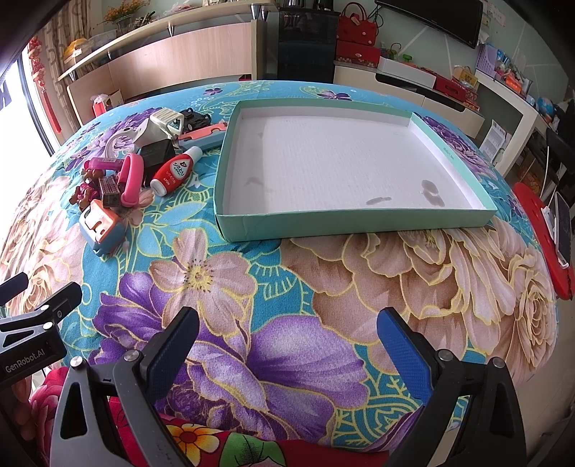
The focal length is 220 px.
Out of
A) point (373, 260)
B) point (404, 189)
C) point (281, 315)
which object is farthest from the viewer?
point (404, 189)

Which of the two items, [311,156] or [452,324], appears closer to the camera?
[452,324]

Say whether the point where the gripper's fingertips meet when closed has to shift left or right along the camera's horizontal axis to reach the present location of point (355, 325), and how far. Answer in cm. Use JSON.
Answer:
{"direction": "right", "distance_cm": 4.4}

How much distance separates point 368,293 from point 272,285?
0.068m

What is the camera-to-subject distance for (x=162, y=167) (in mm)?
187

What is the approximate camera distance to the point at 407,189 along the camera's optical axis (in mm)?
206

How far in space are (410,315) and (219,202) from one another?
6.45 inches

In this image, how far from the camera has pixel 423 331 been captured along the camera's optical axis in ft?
0.419

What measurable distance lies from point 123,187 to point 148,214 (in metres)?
0.062

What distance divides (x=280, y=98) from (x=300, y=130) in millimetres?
66

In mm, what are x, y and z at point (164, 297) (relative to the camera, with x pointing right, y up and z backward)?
(-89, -37, -139)

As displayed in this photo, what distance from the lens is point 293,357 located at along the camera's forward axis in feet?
0.401

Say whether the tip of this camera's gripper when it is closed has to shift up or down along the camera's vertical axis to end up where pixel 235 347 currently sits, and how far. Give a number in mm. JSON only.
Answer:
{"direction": "down", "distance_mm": 26}

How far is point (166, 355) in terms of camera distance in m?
0.070

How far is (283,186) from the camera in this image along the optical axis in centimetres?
20.1

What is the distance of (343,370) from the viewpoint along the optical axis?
0.117 metres

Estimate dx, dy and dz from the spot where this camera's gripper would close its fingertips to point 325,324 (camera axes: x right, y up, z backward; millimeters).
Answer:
(24, -13, -4)

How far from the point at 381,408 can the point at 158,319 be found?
16.1 centimetres

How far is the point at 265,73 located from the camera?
1.103 m

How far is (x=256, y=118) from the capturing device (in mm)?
284

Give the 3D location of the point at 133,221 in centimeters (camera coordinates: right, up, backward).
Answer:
(-15.1, 2.6, -17.8)

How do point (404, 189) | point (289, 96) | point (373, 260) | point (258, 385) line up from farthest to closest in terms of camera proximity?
point (289, 96) → point (404, 189) → point (373, 260) → point (258, 385)

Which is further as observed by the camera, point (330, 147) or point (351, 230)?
point (330, 147)

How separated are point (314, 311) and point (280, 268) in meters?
0.039

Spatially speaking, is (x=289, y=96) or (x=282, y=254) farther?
(x=289, y=96)

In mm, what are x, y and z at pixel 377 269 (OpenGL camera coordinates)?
(69, -17, -156)

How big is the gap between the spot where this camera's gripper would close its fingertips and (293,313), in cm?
1.2
